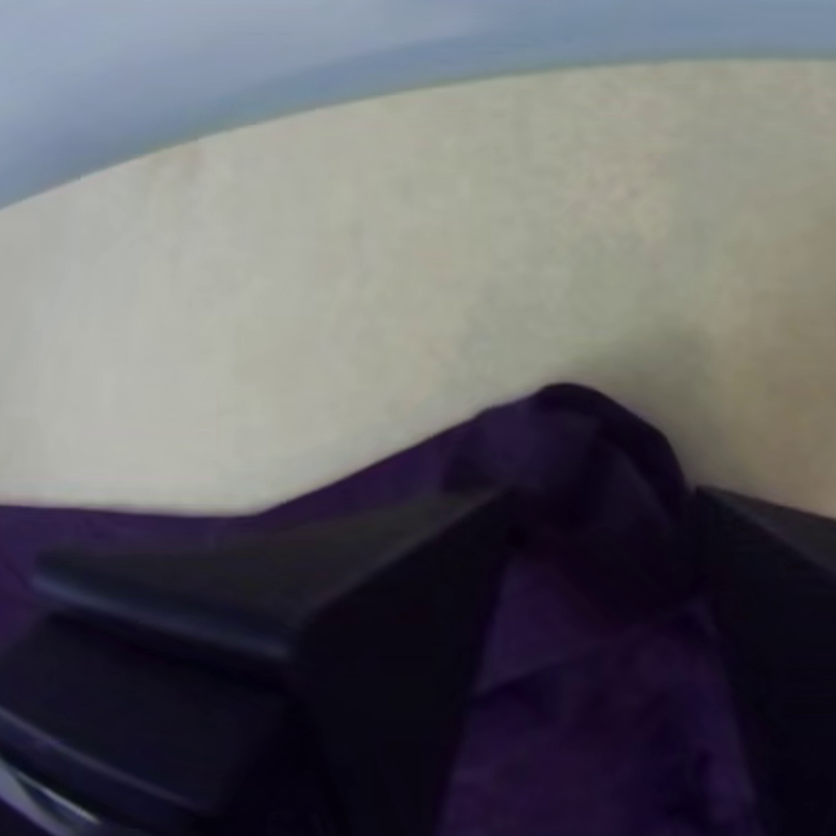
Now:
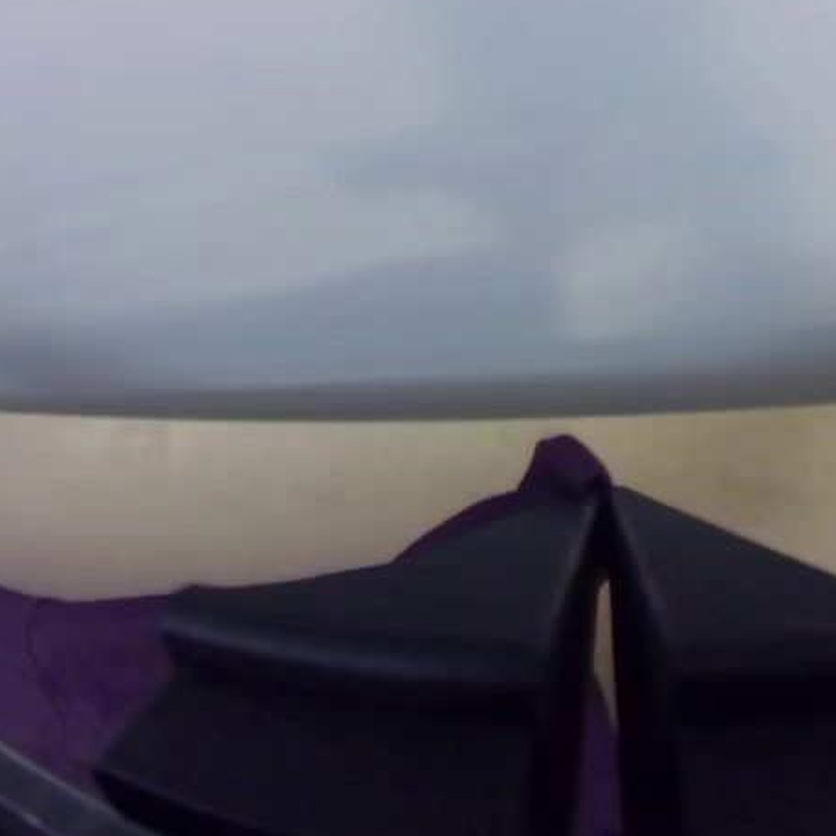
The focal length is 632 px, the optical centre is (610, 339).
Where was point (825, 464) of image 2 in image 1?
out of view
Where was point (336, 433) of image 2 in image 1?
[433, 105]
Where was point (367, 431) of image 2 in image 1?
[477, 96]
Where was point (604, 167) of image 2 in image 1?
out of view
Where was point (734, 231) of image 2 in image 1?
out of view
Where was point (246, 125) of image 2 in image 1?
out of view
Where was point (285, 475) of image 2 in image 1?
[361, 166]
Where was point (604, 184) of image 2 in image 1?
out of view
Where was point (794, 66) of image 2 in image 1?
out of view
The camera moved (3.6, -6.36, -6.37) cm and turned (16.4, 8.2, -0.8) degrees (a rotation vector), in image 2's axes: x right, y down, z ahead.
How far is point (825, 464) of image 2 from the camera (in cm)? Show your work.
In image 1: out of view, so can't triangulate
Depth by eye: about 25.5 cm
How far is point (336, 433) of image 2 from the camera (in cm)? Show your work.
In image 1: (433, 105)
Lens distortion: too large to triangulate
Depth by eye: about 25.7 cm
